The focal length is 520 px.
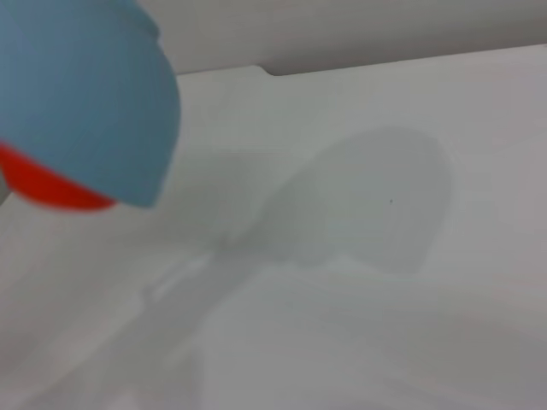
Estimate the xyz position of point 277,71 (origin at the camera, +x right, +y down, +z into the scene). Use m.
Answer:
(-0.002, -0.160, 0.614)

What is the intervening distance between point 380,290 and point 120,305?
257mm

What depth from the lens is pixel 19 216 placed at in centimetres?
73.2

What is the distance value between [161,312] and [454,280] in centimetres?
24.5

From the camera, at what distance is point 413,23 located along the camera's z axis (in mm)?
485

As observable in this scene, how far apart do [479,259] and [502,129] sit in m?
0.10

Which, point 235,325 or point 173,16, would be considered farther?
point 173,16

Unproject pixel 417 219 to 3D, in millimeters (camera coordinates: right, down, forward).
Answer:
(94, 9, 354)

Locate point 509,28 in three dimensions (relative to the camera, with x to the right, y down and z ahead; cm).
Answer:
(19.6, -15.1, 44.4)

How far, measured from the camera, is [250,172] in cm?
49.1

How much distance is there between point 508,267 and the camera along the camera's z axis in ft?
0.98

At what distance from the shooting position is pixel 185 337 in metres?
0.41

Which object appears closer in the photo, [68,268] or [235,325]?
[235,325]

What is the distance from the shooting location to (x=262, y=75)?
593 millimetres

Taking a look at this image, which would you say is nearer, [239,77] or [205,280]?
[205,280]

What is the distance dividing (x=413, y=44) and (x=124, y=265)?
0.35 meters

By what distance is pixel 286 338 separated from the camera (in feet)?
1.16

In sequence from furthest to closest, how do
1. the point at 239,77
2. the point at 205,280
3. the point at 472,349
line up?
the point at 239,77 → the point at 205,280 → the point at 472,349

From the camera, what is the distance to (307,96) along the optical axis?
0.52 meters

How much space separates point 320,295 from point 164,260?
0.18m

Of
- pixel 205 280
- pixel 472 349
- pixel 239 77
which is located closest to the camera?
pixel 472 349

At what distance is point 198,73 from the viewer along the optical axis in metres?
0.69

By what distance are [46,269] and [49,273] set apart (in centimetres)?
1.3
